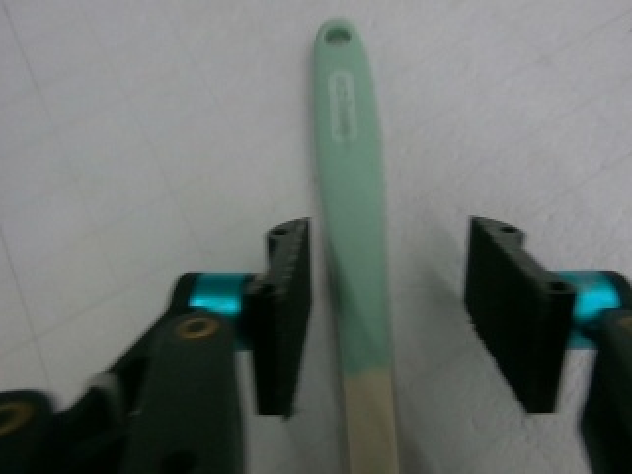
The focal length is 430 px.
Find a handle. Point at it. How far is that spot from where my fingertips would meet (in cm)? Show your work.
Where the fingertips would meet: pixel (379, 261), depth ~ 11.2 cm
Handle: pixel (356, 198), depth ~ 11.7 cm
Ahead = object depth - fingertip depth = 11.7 - 11.2 = 0.5 cm
Right of the fingertips ~ -0.6 cm
Down from the fingertips ~ -1.7 cm
Straight-line distance = sqrt(ahead**2 + right**2 + down**2) = sqrt(0.5**2 + (-0.6)**2 + (-1.7)**2) = 1.9 cm
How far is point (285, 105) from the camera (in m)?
0.132
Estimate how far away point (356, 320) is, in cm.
10.5
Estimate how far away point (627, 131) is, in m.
0.124
